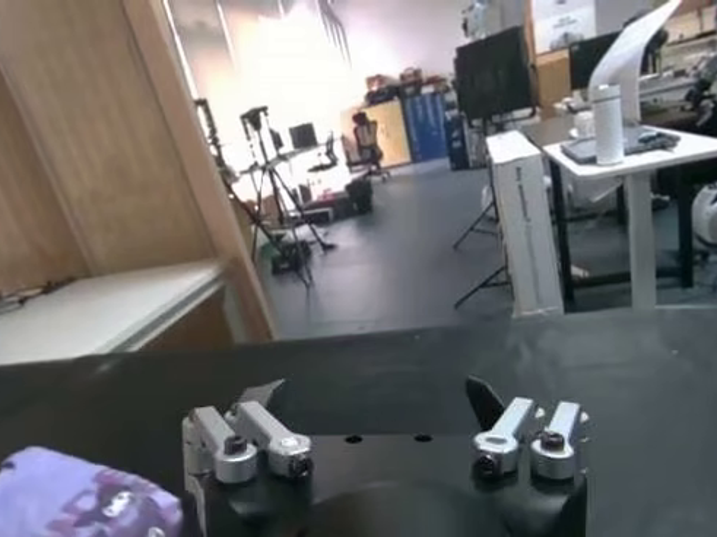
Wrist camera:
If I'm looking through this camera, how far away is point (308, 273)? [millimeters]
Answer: Approximately 3783 mm
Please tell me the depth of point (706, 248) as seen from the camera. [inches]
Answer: Approximately 94.7 in
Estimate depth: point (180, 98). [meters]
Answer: Approximately 1.445 m
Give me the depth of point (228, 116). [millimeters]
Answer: Approximately 5349 mm
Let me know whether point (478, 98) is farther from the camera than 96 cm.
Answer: Yep
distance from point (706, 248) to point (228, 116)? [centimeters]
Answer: Approximately 461.3 cm
